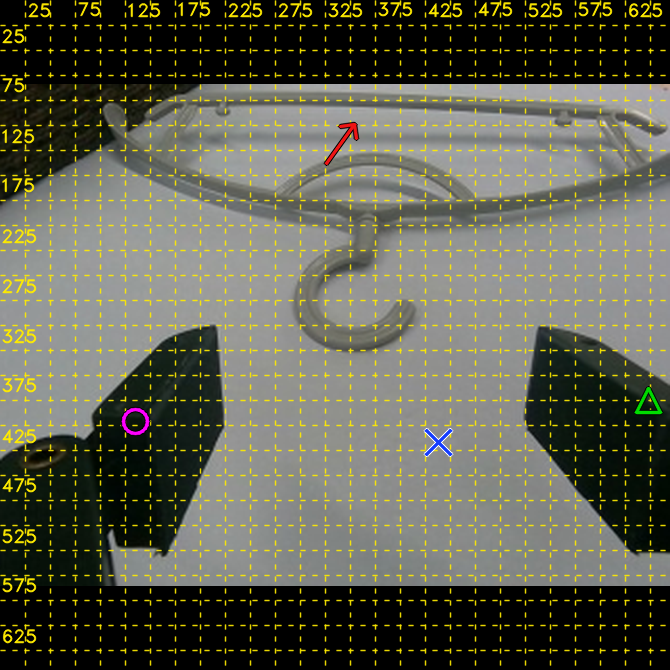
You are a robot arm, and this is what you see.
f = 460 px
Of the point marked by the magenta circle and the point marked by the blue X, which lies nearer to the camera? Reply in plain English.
Between the point marked by the blue X and the point marked by the magenta circle, the nearer to the camera turns out to be the point marked by the magenta circle.
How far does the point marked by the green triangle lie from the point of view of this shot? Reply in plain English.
Looking through the camera, the point marked by the green triangle is about 70 mm away.
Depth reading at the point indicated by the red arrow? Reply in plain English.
The distance from the camera to the point indicated by the red arrow is 338 mm.
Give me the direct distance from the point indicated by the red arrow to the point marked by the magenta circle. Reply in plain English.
Taking depth into account, the point indicated by the red arrow and the point marked by the magenta circle are 323 mm apart.
